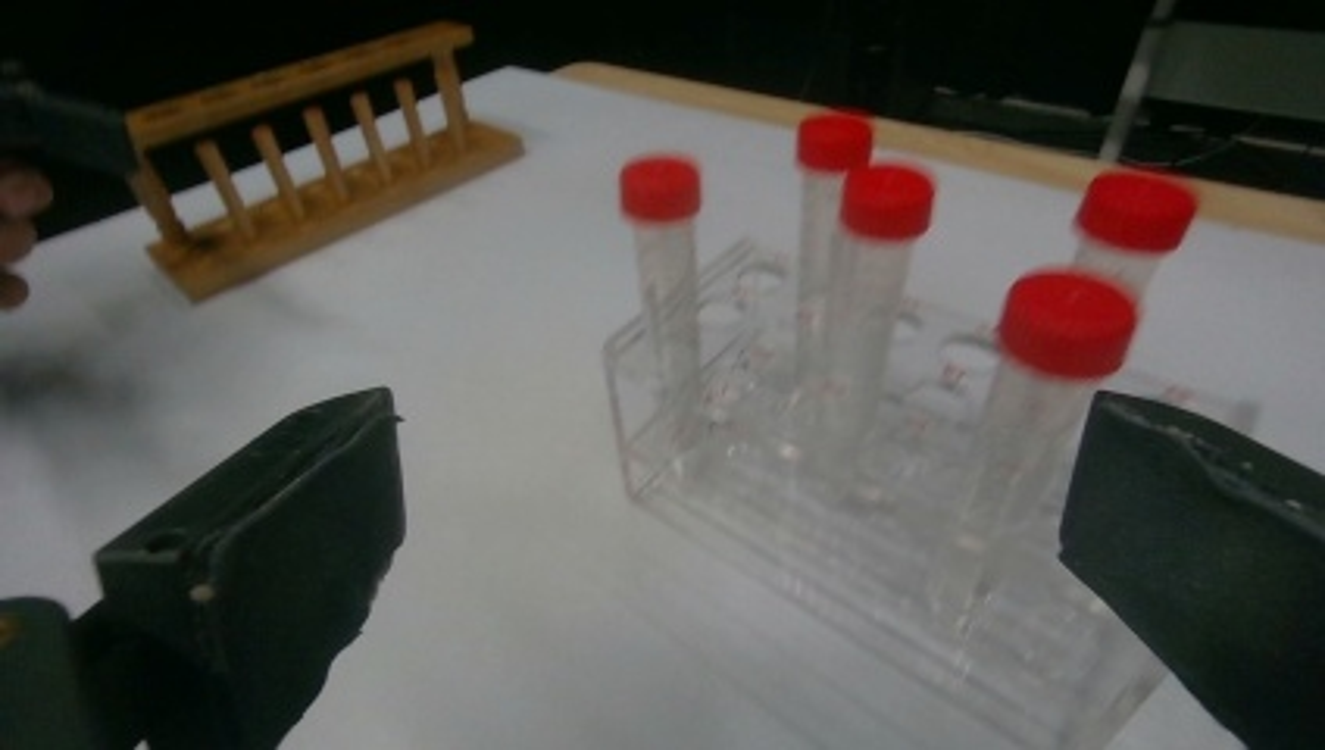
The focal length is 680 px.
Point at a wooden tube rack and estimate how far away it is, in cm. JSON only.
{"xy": [217, 254], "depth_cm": 39.1}
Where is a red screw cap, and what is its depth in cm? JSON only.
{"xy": [660, 179], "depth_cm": 16.6}
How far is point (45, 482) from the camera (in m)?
0.279
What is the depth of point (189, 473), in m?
0.278
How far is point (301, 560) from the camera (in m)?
0.066
